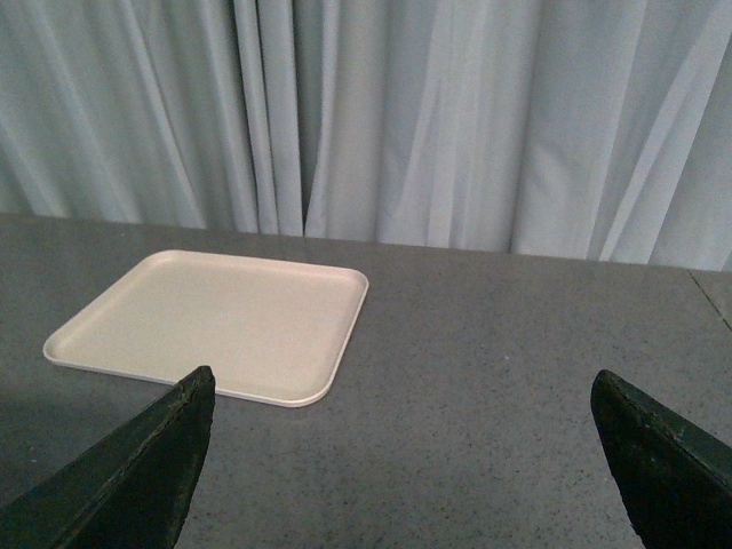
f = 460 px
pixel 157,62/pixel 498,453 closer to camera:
Pixel 498,453
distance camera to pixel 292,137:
0.595 m
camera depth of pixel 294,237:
0.690 m
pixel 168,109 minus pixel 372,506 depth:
0.290 m
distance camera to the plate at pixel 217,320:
0.512 m
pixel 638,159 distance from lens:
0.504 m
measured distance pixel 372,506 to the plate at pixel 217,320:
0.279 m
